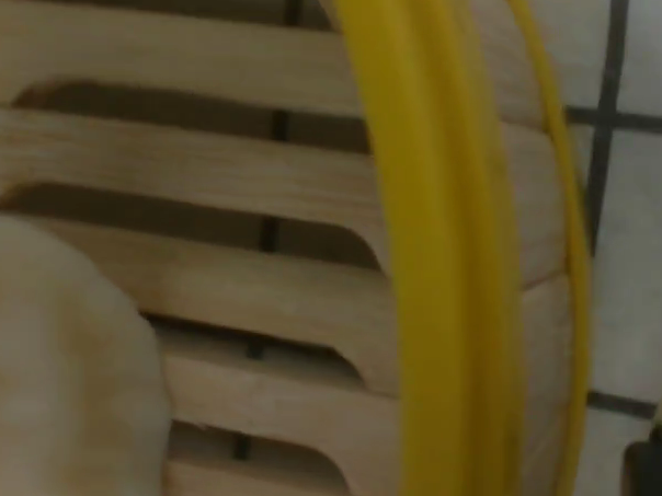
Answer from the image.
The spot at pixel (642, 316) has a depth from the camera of 0.140 m.
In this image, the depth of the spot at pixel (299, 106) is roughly 0.123 m.
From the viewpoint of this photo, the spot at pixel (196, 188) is 0.129 m away.
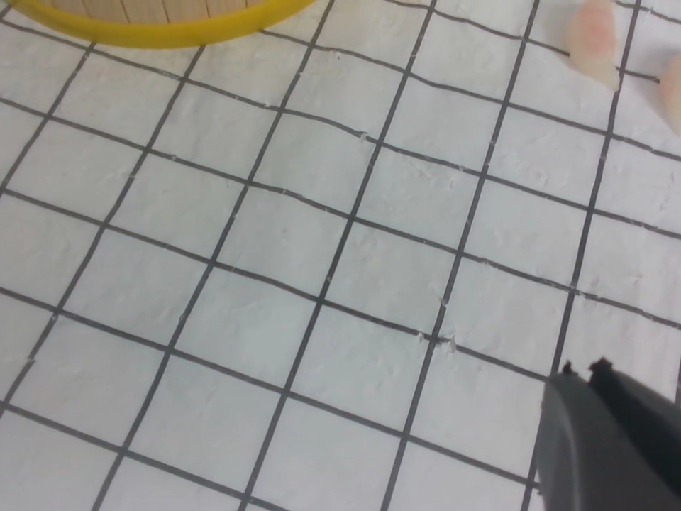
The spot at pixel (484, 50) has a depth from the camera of 0.318 m.
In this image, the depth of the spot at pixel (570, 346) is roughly 0.261 m.
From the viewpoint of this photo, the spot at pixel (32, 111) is 0.296 m away.
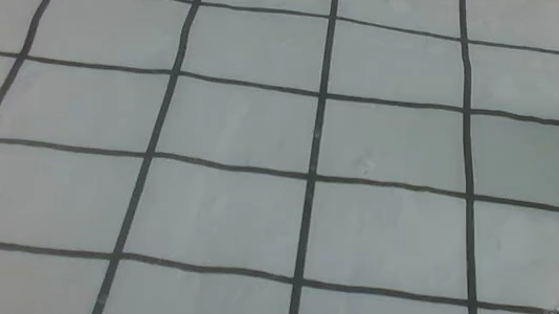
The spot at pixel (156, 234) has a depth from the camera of 0.277 m.
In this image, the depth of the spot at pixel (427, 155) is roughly 0.308 m.
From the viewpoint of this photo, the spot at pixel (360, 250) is 0.276 m away.
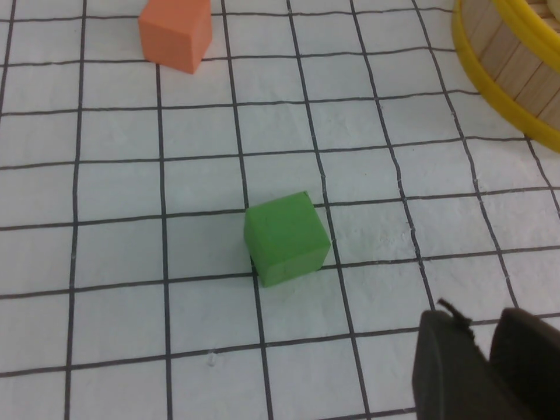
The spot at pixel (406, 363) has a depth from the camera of 0.283 m.
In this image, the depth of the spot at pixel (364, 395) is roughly 0.272 m.
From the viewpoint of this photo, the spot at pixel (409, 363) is 0.283 m away.
